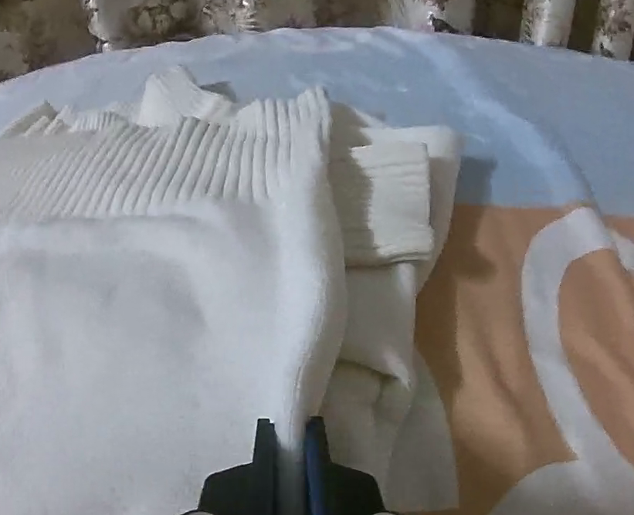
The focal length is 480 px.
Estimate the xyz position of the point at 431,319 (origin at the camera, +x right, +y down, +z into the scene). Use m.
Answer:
(0.044, 0.023, 0.180)

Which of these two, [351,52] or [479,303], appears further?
[351,52]

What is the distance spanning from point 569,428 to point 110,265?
0.624 ft

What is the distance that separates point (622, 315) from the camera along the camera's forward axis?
0.568 feet

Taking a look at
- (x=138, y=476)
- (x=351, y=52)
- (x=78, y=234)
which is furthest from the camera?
(x=351, y=52)

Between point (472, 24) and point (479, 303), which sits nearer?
point (479, 303)

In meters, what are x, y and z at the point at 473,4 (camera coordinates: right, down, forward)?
(0.181, -0.294, 0.472)

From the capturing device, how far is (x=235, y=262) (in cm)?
18.3

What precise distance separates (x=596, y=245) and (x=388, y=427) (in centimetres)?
13.9

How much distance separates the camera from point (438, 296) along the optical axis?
0.19 m

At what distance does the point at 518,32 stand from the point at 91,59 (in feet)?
1.62

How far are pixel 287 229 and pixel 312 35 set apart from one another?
264mm

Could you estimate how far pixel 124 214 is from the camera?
0.694 ft

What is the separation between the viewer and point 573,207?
0.714 feet

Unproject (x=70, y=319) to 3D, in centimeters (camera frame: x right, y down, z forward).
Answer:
(-9.9, 2.3, 17.3)

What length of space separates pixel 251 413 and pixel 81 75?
379 millimetres

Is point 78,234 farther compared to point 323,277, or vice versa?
point 78,234

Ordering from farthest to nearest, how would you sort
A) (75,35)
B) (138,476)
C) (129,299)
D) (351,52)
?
(75,35)
(351,52)
(129,299)
(138,476)

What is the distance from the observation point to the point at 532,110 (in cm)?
28.0

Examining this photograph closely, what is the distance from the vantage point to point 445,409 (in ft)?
0.50

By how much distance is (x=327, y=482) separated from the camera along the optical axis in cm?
8.9

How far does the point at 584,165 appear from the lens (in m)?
0.24

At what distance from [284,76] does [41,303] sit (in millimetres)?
231
